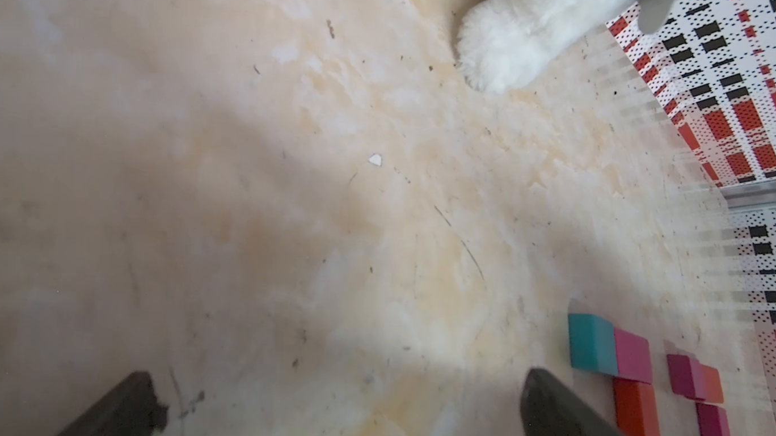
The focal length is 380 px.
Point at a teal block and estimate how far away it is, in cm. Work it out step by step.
Position in the image: (593, 349)
Opposite edges: (569, 346), (615, 343)
Apparent size = sqrt((615 - 569)^2 + (346 - 343)^2) = 46 px
Real size ≈ 3.0 cm
Distance from the camera = focal length * real size / apparent size = 380 * 3.0 / 46 = 24.8 cm
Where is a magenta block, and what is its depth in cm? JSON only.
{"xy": [634, 358], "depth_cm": 25.7}
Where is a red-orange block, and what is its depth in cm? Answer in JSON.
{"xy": [634, 396], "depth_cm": 25.2}
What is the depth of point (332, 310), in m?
0.141
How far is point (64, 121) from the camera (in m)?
0.103
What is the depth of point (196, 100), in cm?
12.6
